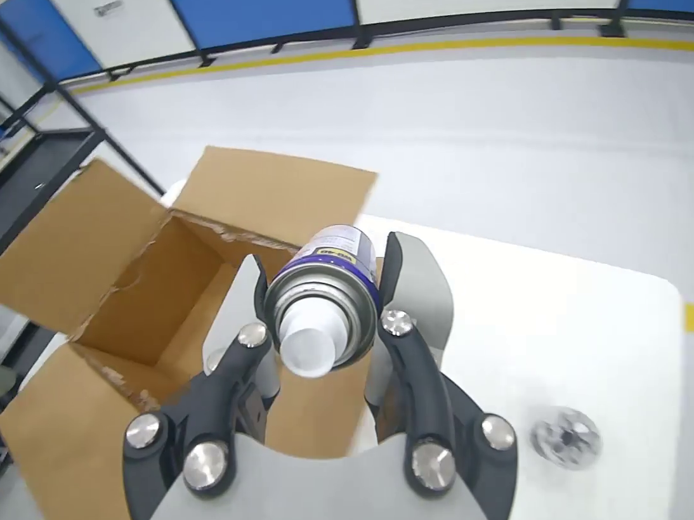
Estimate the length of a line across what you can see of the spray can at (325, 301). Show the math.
True span ≈ 3.8 cm
Opposite edges: (264, 307), (378, 296)
Span in the image = sqrt((378 - 264)^2 + (307 - 296)^2) = 115 px
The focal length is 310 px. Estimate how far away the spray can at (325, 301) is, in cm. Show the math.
Distance = focal length * true span / span in the image = 310 * 3.8 / 115 = 10.2 cm
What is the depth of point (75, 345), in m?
0.389
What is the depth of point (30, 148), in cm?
81.6
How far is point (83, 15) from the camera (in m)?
2.358
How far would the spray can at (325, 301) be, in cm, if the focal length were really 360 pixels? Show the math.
Distance = focal length * true span / span in the image = 360 * 3.8 / 115 = 11.9 cm
